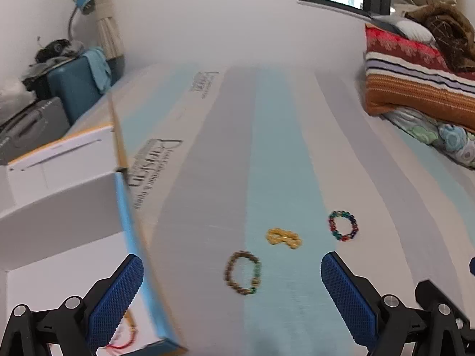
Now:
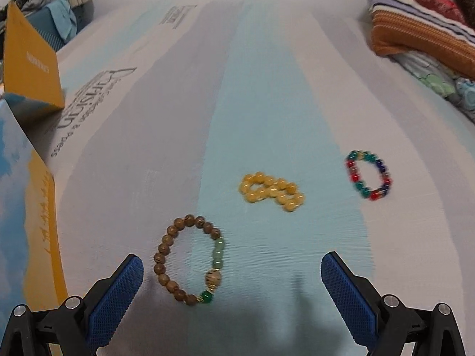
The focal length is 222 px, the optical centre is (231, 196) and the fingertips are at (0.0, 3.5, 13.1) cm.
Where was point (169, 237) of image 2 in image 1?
[231, 261]
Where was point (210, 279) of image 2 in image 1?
[254, 281]
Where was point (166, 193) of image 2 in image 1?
[226, 238]
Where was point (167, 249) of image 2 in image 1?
[231, 267]
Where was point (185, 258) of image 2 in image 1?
[240, 272]
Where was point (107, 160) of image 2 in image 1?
[182, 217]
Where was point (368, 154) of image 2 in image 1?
[344, 212]
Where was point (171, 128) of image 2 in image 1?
[222, 197]
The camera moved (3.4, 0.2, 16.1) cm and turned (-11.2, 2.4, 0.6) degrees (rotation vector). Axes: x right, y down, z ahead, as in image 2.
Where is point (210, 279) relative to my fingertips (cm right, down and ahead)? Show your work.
In image 1: (254, 281)
Lens distortion: too large to triangulate
Depth by eye ~ 14.2 cm
Right of the camera ~ -1.4 cm
Down from the camera ~ 5.6 cm
Offset = (right, down, depth) - fingertips = (-1.4, 5.6, 14.2) - (0.0, 3.5, 13.1) = (-1.4, 2.1, 1.1) cm
Would closing now pinch that exact spot? no
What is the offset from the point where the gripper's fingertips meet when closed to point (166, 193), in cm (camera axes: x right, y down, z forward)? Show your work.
In image 1: (226, 238)
Lens distortion: small
Without the rotation = (226, 238) rotated by (11.2, -2.4, -0.6) degrees = (217, 194)
Disparity in x = 217 - 166 = 51 px
Pixels from centre = 217 - 231 = -14 px
Depth = (focal length * move right - pixels from centre * move ahead) / disparity = (222 * 3.4 - (-14) * 16.1) / 51 = (754.8 - (-225.4)) / 51 = 980.2 / 51 = 19.2 cm
Right of the camera ~ -5.8 cm
Down from the camera ~ -0.3 cm
Offset = (right, down, depth) - fingertips = (-5.8, -0.3, 19.2) - (0.0, 3.5, 13.1) = (-5.8, -3.8, 6.1) cm
Would closing now pinch that exact spot? no
